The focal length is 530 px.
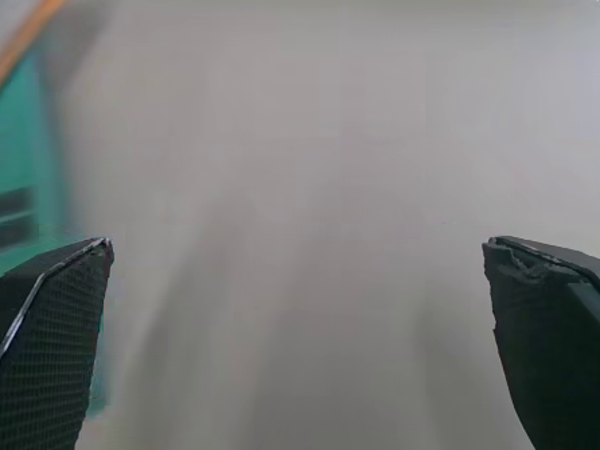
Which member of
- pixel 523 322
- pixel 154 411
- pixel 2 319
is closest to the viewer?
pixel 2 319

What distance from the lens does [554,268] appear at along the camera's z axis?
0.082 metres

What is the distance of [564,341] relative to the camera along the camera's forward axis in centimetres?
7.8

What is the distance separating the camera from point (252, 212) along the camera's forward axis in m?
0.157

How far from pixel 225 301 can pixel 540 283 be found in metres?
0.077

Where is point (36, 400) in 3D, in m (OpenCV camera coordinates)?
(-0.034, 0.023, 0.065)

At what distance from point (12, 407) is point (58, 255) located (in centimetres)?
2.9

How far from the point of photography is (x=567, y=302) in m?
0.077

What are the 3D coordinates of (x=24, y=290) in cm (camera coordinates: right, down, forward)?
(-3.7, 0.9, 6.8)

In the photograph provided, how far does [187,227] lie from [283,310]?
0.040m

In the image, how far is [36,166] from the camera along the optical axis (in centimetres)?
16.0

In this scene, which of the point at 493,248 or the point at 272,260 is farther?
the point at 272,260

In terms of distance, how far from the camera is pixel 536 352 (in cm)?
8.5

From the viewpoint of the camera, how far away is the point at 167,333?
13.0 cm

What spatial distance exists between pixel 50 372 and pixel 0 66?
0.140m

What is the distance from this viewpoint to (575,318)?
7.5cm

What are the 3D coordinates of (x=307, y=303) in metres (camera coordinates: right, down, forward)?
(0.002, 0.020, 0.135)

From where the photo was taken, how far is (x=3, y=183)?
0.154 m

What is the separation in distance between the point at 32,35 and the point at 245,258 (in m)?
0.122

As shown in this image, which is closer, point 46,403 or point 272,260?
point 46,403

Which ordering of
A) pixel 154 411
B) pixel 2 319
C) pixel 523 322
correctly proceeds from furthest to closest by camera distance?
pixel 154 411 → pixel 523 322 → pixel 2 319

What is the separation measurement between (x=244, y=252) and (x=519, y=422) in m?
0.078

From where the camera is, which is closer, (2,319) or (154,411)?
(2,319)
